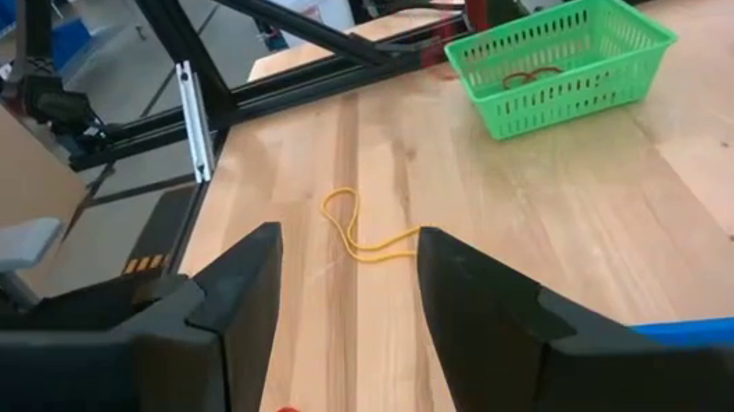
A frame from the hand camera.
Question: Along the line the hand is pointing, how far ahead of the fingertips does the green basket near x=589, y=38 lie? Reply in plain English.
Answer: 0.351 metres in the pointing direction.

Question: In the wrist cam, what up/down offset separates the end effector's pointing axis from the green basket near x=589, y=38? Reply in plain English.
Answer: Should be 0.017 metres up.

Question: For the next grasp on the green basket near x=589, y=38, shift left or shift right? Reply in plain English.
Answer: Right.

